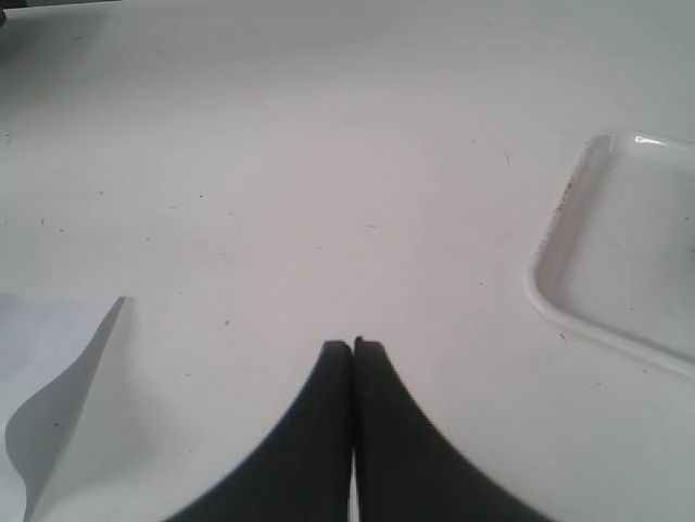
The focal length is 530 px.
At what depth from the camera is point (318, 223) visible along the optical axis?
0.345 metres

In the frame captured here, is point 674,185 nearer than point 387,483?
No

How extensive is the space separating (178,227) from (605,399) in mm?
261

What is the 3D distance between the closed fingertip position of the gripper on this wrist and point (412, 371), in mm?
151

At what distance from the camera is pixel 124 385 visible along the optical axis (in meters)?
0.264

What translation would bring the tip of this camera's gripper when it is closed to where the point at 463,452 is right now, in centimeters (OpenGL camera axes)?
(4.9, -6.2, -11.3)

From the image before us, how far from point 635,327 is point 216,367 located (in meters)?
0.215

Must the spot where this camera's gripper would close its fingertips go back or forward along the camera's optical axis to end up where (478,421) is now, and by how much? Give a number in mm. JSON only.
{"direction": "forward", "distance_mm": 124}

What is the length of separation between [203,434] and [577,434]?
166 mm

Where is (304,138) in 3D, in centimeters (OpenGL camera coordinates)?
(-3.2, 7.7, -41.8)

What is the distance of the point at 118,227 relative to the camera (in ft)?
1.145

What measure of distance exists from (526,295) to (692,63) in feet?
1.094

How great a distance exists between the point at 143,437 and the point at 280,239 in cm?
13.7

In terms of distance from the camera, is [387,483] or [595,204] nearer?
[387,483]

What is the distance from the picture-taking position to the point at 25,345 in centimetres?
28.3

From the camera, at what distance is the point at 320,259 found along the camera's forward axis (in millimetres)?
321

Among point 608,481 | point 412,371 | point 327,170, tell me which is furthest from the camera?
point 327,170

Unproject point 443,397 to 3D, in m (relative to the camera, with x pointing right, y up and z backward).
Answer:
(0.046, -0.076, -0.252)

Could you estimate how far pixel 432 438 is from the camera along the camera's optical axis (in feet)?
0.258

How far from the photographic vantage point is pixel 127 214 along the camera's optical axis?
1.174 ft

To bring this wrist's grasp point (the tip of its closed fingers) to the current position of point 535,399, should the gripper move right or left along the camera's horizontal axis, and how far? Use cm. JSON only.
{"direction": "right", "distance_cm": 8.7}

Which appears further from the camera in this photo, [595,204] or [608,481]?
[595,204]

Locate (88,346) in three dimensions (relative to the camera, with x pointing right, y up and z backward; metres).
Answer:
(-0.133, -0.057, -0.279)

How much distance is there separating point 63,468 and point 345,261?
0.564ft

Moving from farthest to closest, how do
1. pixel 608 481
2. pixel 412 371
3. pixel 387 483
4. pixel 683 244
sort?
pixel 683 244
pixel 412 371
pixel 608 481
pixel 387 483

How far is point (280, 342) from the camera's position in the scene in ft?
0.913

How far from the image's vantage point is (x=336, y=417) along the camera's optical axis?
8.5 cm
